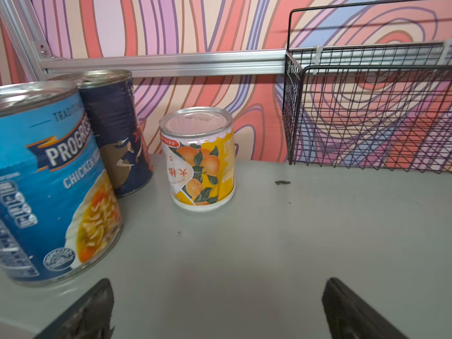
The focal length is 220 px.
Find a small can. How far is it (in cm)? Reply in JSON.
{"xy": [196, 129], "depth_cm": 17.8}
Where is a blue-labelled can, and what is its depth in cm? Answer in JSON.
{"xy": [2, 148], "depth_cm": 10.7}
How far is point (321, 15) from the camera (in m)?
0.318
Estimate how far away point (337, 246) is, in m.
0.164
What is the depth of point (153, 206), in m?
0.215
